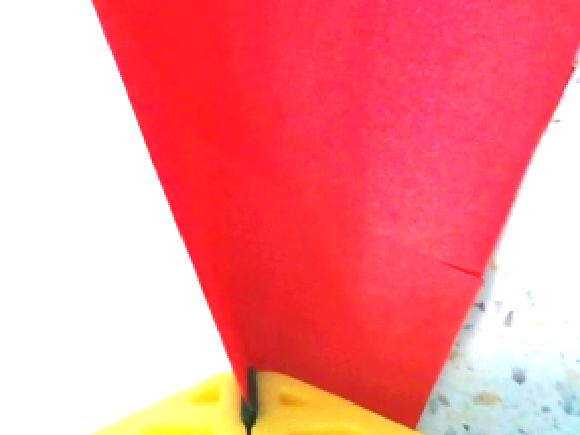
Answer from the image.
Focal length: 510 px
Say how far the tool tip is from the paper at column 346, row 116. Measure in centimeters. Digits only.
5.5

